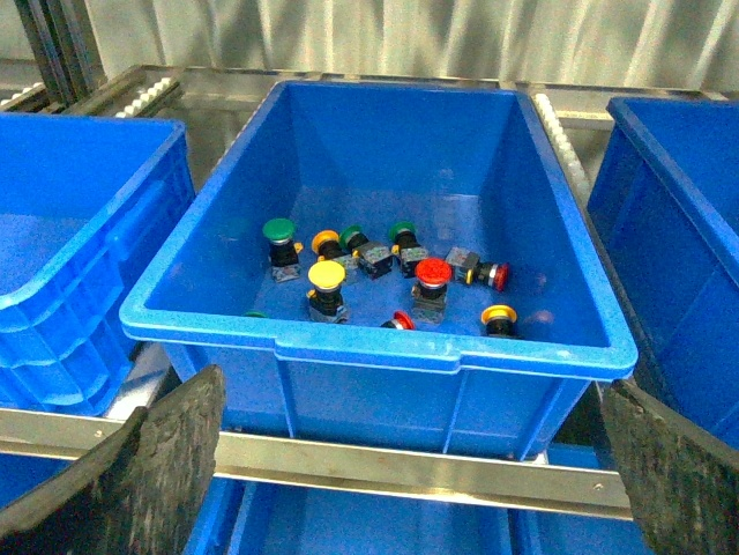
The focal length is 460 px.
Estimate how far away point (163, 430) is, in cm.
7.8
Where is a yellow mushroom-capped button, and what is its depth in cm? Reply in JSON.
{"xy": [499, 311], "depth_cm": 51.7}
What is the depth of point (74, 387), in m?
0.400
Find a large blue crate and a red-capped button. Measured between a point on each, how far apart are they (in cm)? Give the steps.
Large blue crate: at (460, 162), depth ≈ 71.3 cm
Red-capped button: at (432, 271), depth ≈ 52.9 cm
Gap across the image ≈ 18.6 cm
Depth gap = 71.3 - 52.9 = 18.4 cm
Distance = sqrt(gap across the image^2 + depth gap^2) = sqrt(18.6^2 + 18.4^2) = 26.2 cm
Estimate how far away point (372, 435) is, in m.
0.405
